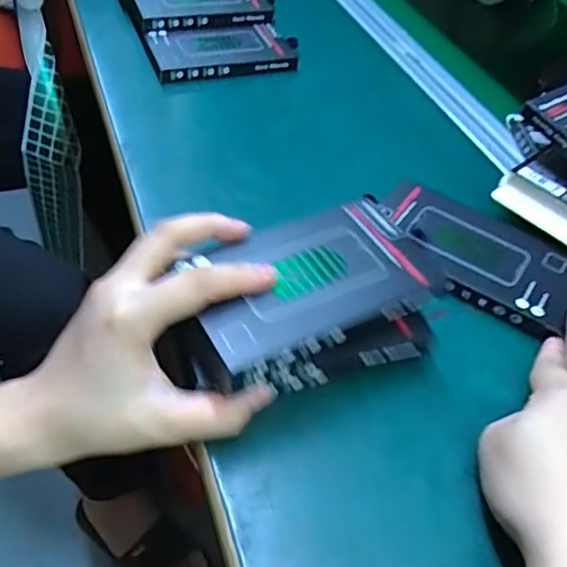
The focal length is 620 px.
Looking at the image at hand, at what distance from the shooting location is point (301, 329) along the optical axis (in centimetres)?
30.5

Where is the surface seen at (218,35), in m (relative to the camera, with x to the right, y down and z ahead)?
(-0.064, -0.241, 0.592)

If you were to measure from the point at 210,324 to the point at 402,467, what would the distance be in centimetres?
12.4

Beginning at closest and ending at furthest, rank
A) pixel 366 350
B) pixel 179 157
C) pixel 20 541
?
pixel 366 350 → pixel 179 157 → pixel 20 541

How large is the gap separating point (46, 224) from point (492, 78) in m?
0.794

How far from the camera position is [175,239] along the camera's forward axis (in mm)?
318

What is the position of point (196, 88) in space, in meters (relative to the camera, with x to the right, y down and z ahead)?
(-0.080, -0.178, 0.557)

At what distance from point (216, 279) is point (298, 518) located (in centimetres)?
12.1

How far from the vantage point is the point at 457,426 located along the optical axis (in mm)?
338

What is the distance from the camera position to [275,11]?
620mm

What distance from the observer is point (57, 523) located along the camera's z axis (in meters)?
0.924

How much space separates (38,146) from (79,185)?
0.089 meters

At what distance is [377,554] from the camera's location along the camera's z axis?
289 millimetres

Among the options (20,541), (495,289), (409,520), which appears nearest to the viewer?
(409,520)

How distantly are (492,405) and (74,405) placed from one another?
225 millimetres

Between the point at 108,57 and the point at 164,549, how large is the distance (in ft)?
2.294

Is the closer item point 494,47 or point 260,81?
point 260,81

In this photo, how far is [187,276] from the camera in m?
0.298

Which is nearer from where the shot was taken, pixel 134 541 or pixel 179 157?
pixel 179 157

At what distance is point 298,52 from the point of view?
59.5cm

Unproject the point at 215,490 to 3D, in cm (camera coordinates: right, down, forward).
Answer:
(-3.4, 10.0, 30.1)

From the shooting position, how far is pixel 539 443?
287 millimetres

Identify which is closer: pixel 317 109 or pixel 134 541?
pixel 317 109
